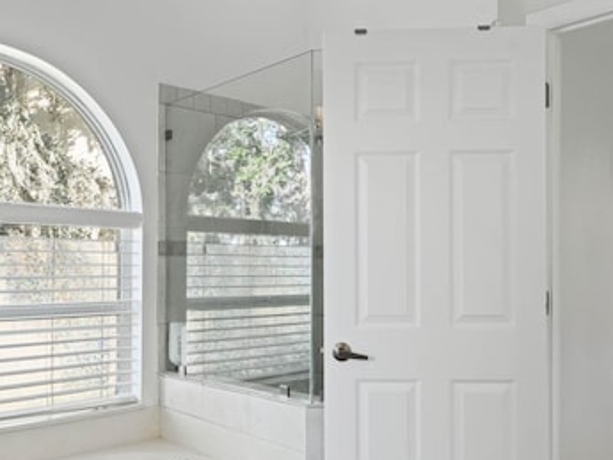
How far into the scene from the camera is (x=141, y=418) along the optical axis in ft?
9.91

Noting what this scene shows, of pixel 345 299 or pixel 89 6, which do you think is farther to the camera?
pixel 89 6

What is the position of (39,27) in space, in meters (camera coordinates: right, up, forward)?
(-1.09, 0.82, 2.74)

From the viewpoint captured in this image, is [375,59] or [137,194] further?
[137,194]

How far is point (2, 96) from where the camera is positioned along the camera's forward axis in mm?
2743

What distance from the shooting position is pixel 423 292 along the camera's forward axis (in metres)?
2.29

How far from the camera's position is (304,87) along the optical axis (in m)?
2.59

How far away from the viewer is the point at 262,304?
2752mm

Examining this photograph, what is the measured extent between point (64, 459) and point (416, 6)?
262cm

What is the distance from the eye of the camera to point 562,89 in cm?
264

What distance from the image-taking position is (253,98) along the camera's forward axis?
2.89 metres

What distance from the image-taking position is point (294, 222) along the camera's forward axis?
262 cm

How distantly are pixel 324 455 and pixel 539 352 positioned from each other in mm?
843

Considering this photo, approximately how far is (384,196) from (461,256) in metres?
0.34

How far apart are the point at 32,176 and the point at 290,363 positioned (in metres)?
1.34

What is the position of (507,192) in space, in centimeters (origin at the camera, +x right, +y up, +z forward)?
(69, 13, 228)

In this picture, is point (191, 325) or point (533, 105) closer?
point (533, 105)

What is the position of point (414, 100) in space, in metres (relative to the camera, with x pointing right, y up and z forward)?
(0.38, 0.45, 2.34)

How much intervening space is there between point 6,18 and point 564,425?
2723 mm

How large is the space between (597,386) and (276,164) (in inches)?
66.8

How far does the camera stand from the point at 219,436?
2.75 metres
